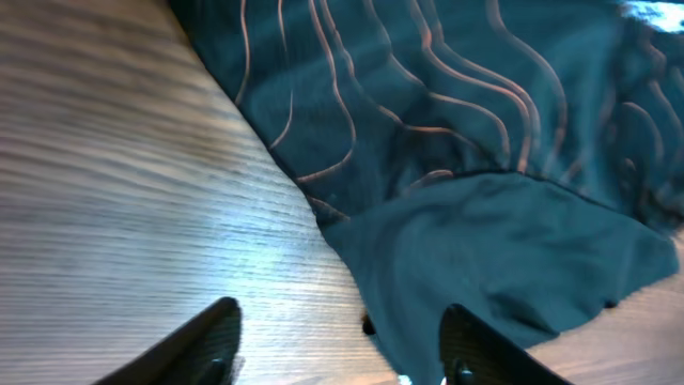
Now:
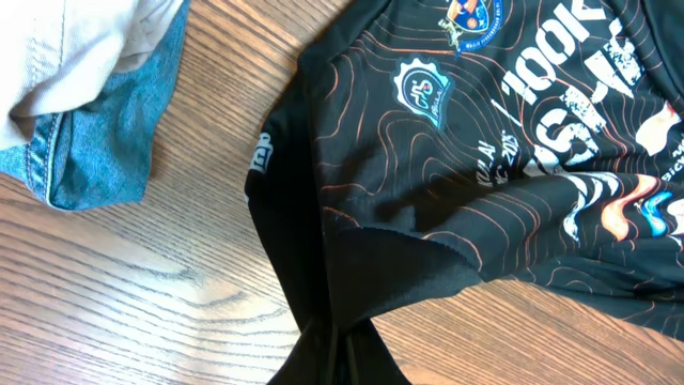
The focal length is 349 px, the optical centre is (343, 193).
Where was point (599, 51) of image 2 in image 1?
out of view
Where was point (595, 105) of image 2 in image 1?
out of view
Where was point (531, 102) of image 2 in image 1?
out of view
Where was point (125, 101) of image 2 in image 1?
out of view
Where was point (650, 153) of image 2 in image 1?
out of view
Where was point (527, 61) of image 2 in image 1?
out of view
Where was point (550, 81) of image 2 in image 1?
out of view
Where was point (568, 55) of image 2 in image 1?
out of view
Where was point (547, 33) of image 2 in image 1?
out of view
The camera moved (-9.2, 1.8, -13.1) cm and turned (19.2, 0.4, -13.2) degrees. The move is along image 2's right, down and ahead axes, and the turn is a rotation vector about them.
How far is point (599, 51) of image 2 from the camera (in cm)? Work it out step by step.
Same point in image 1: out of view, so can't triangulate
Depth ≈ 25.6 cm
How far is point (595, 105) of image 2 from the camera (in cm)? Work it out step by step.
Same point in image 1: out of view, so can't triangulate
Depth ≈ 26.4 cm
